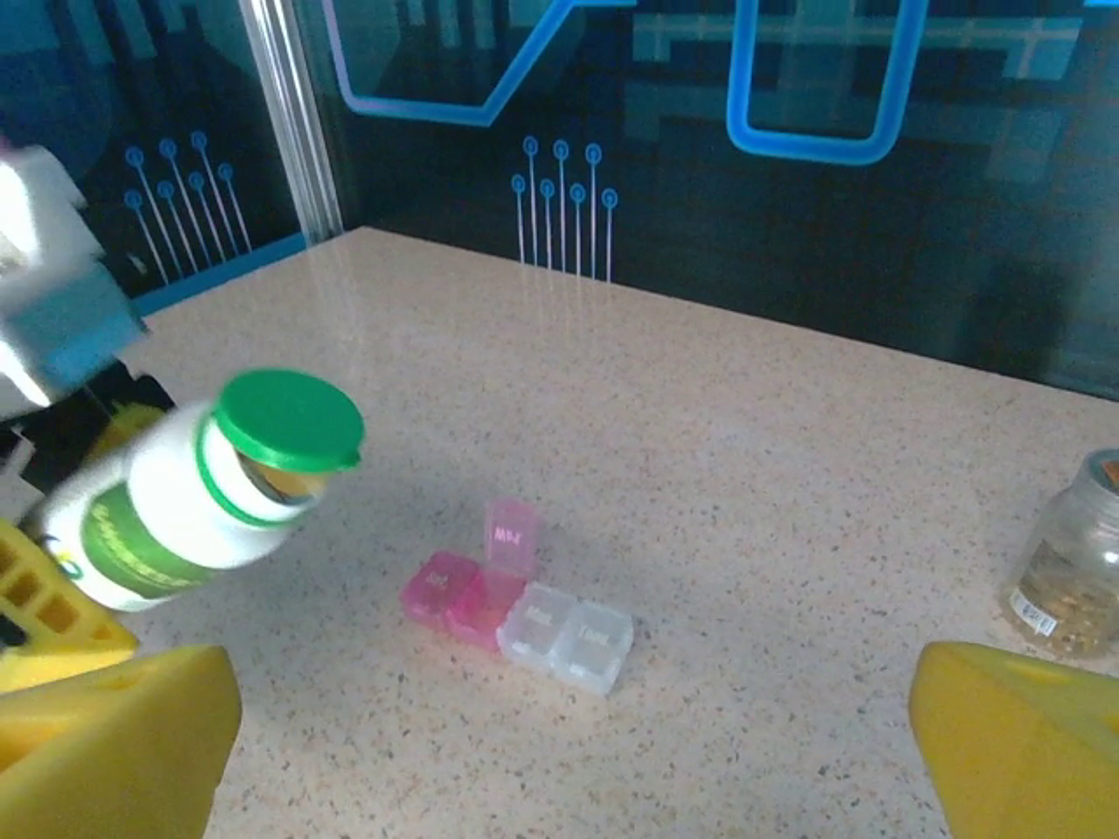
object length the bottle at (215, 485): 9.9 cm
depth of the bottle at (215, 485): 18.0 cm
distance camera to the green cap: 18.5 cm
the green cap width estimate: 3.9 cm
